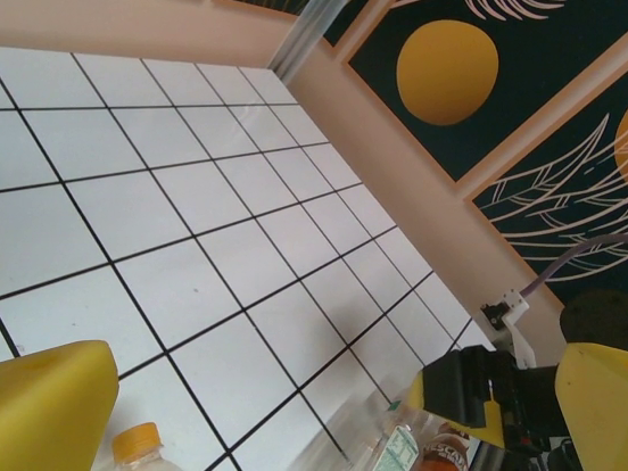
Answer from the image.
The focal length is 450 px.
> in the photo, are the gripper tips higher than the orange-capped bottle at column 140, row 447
Yes.
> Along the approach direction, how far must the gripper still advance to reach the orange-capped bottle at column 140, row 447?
That'd be 5.0 inches.
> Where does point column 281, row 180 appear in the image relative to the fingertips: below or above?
Point column 281, row 180 appears above the fingertips in the image.
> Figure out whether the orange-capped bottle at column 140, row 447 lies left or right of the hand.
Pretty sure it's left.
